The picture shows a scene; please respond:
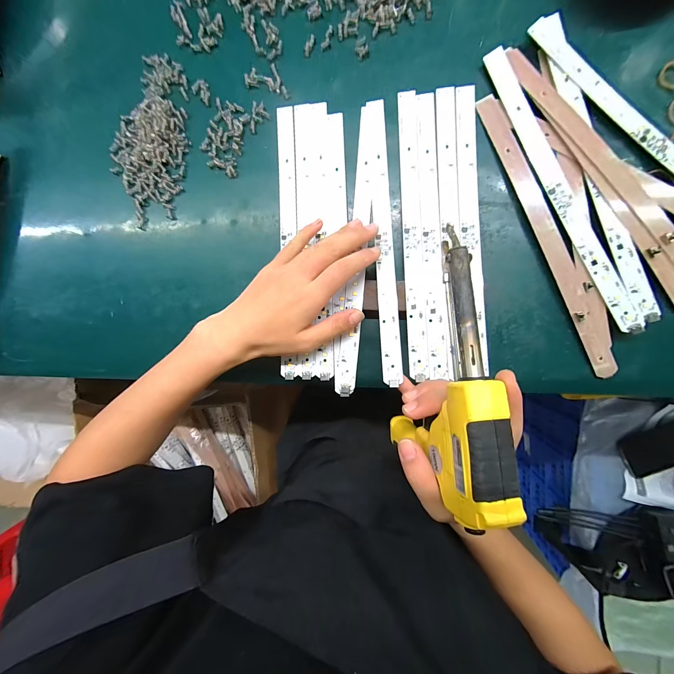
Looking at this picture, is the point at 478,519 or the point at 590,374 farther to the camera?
the point at 590,374

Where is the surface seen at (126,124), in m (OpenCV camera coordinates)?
(-0.243, -0.246, 0.332)

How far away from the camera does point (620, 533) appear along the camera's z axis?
0.573m

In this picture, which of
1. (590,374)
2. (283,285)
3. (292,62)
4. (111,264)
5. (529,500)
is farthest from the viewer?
(529,500)

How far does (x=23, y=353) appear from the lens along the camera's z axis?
37.9cm

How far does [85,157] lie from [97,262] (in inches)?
5.26

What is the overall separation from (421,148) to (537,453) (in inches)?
36.56

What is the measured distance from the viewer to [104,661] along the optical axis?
0.151 metres

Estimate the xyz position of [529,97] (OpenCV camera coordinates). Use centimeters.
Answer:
(18.0, -22.5, 26.9)

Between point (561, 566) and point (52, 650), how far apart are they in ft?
3.305

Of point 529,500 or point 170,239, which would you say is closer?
point 170,239

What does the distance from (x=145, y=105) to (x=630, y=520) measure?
104.4cm

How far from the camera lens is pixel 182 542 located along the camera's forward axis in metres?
0.188

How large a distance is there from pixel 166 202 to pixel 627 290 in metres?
0.471

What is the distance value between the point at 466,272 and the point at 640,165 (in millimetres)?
242

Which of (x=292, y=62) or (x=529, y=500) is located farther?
(x=529, y=500)

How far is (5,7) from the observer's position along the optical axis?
1.168 ft

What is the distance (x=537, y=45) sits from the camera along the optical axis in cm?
27.0

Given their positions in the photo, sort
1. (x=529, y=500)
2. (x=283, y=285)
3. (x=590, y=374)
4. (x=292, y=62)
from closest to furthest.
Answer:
(x=283, y=285), (x=590, y=374), (x=292, y=62), (x=529, y=500)

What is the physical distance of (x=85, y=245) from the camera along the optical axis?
1.138 ft

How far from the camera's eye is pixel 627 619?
1.972 ft

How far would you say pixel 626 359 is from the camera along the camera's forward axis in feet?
0.854

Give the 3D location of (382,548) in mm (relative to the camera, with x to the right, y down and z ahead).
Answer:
(37, 169, 228)
